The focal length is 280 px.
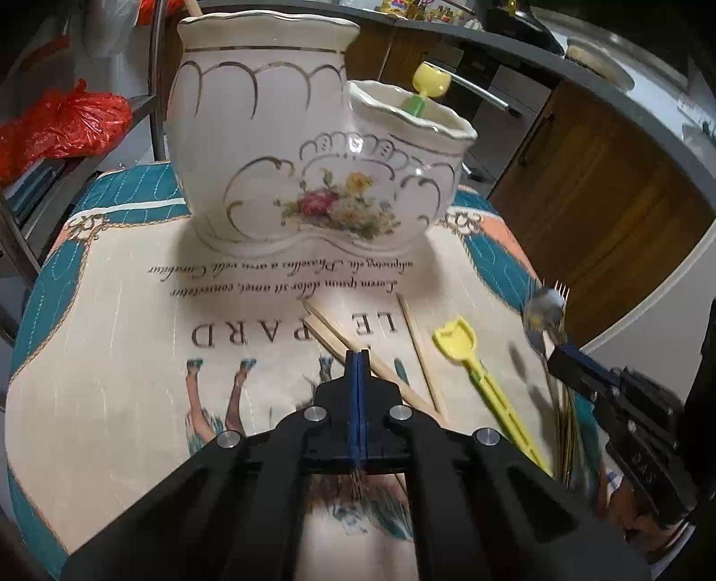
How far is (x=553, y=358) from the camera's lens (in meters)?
0.132

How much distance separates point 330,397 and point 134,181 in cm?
22.4

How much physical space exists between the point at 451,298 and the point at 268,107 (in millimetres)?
157

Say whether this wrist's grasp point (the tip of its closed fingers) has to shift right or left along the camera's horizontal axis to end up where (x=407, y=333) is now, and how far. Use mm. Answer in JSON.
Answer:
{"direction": "right", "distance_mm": 30}

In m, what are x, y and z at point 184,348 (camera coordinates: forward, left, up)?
(0.113, 0.082, -0.027)

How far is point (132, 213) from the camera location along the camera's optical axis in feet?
0.472

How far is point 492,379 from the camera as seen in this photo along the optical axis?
14.1cm

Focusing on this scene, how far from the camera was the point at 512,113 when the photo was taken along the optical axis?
0.453 metres

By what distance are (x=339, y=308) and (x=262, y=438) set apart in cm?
8.9

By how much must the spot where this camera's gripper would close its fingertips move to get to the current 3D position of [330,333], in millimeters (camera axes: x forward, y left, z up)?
(11, 12, 14)

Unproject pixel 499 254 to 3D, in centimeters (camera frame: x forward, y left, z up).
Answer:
(22.9, -13.4, 3.6)

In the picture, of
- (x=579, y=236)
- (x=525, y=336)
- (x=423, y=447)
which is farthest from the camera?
(x=579, y=236)

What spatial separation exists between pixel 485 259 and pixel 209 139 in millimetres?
218

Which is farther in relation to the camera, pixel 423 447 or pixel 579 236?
pixel 579 236

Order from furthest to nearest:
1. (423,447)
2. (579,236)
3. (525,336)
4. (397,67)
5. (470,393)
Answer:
(397,67) > (579,236) > (525,336) > (470,393) > (423,447)

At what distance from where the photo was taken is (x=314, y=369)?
128 millimetres

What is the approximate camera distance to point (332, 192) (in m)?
0.130

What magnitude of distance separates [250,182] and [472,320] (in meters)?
0.157

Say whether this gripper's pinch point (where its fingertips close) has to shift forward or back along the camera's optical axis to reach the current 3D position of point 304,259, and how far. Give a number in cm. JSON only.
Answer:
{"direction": "forward", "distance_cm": 3.4}

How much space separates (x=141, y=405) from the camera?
0.090 m

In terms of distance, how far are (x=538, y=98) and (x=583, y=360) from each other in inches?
23.63

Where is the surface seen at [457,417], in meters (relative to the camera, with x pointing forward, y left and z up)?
(0.131, -0.055, -0.067)

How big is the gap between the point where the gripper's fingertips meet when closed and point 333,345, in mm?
15

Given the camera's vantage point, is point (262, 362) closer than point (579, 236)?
Yes

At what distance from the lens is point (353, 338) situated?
143 millimetres

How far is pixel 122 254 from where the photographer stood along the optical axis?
127mm
